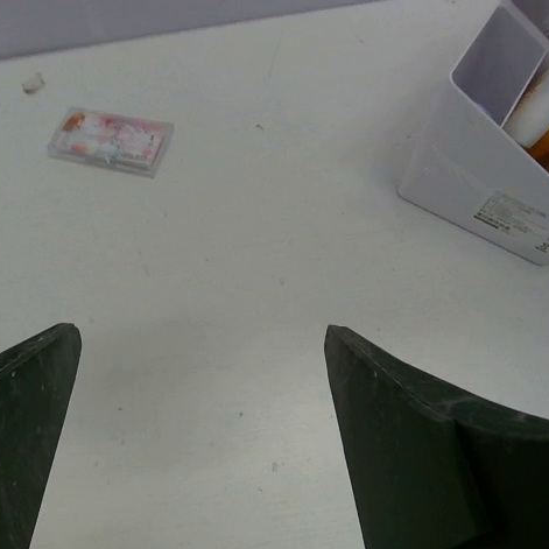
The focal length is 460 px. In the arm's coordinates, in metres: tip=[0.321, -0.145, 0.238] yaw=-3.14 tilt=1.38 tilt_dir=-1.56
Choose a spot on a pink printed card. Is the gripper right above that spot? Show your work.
Pink printed card: at (117, 142)
Where the gripper would land: (218, 446)
Offset right in the image ≈ -0.107 m
Offset up in the image ≈ 0.294 m
Image right, in the arm's axes = (cos(yaw), sin(yaw)) = (cos(-3.14), sin(-3.14)) = (-1.000, -0.002)
Image up, in the arm's axes = (-sin(yaw), cos(yaw)) = (0.002, -1.000)
Move = offset right * image right + offset up * image up = -0.107 * (-1.000, -0.002) + 0.294 * (0.002, -1.000) = (0.108, -0.294) m
New position = tip + move = (0.321, -0.145) + (0.108, -0.294) = (0.429, -0.439) m
Length of the move = sqrt(0.108^2 + (-0.294)^2) = 0.313 m
Lined up (within 0.02 m)? 0.313 >= 0.02, so no
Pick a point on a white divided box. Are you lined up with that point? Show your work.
White divided box: at (470, 174)
Where the gripper would land: (218, 446)
Offset right in the image ≈ 0.199 m
Offset up in the image ≈ 0.192 m
Image right, in the arm's axes = (cos(yaw), sin(yaw)) = (cos(-3.14), sin(-3.14)) = (-1.000, -0.002)
Image up, in the arm's axes = (-sin(yaw), cos(yaw)) = (0.002, -1.000)
Move = offset right * image right + offset up * image up = 0.199 * (-1.000, -0.002) + 0.192 * (0.002, -1.000) = (-0.199, -0.192) m
New position = tip + move = (0.321, -0.145) + (-0.199, -0.192) = (0.122, -0.337) m
Length of the move = sqrt((-0.199)^2 + (-0.192)^2) = 0.277 m
Lined up (within 0.02 m)? 0.277 >= 0.02, so no
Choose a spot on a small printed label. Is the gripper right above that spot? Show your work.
Small printed label: at (519, 220)
Where the gripper would land: (218, 446)
Offset right in the image ≈ 0.242 m
Offset up in the image ≈ 0.165 m
Image right, in the arm's axes = (cos(yaw), sin(yaw)) = (cos(-3.14), sin(-3.14)) = (-1.000, -0.002)
Image up, in the arm's axes = (-sin(yaw), cos(yaw)) = (0.002, -1.000)
Move = offset right * image right + offset up * image up = 0.242 * (-1.000, -0.002) + 0.165 * (0.002, -1.000) = (-0.242, -0.165) m
New position = tip + move = (0.321, -0.145) + (-0.242, -0.165) = (0.079, -0.310) m
Length of the move = sqrt((-0.242)^2 + (-0.165)^2) = 0.293 m
Lined up (within 0.02 m)? 0.293 >= 0.02, so no
